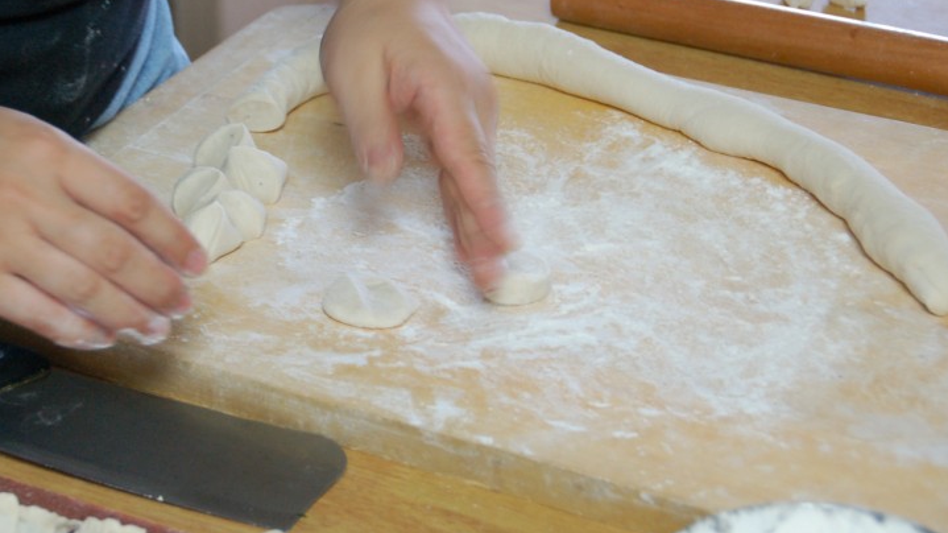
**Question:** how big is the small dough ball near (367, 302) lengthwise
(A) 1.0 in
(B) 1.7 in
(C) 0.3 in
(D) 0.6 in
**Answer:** B

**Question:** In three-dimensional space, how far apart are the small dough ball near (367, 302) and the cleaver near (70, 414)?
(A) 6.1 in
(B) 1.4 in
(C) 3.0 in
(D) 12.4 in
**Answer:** A

